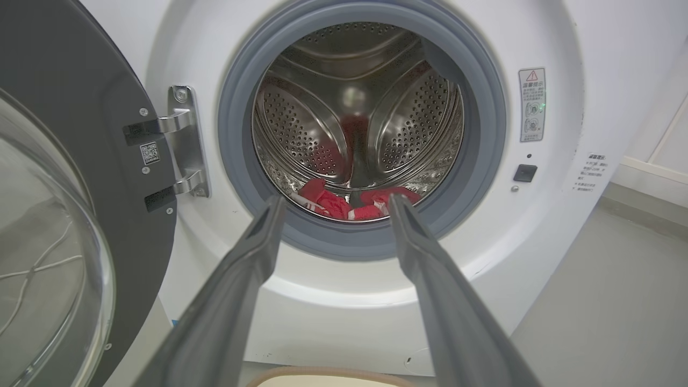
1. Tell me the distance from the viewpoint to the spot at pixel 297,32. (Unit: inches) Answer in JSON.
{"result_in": 10.5}
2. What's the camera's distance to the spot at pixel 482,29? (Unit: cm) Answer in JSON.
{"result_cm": 25.9}
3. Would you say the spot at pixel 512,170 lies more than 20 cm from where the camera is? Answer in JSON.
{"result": true}
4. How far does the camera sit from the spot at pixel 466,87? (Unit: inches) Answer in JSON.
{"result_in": 12.7}
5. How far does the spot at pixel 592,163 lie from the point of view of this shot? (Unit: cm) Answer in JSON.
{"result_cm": 30.1}
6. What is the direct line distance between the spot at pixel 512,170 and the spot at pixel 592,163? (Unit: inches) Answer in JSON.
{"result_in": 3.3}
